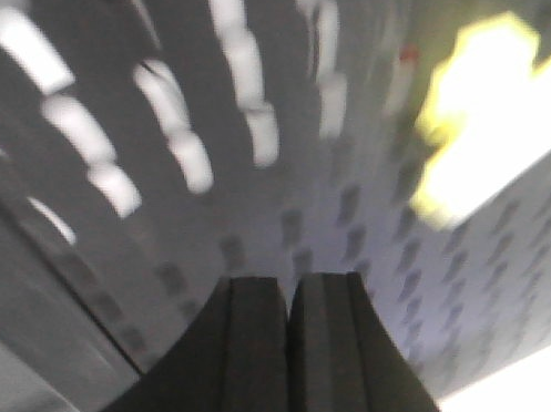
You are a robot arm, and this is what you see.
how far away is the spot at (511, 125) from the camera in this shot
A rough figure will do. 16 cm.
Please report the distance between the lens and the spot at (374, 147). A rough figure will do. That's 14 cm.
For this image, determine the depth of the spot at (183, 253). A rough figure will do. 15 cm, roughly.
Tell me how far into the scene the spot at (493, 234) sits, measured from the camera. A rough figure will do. It's roughly 19 cm from the lens.
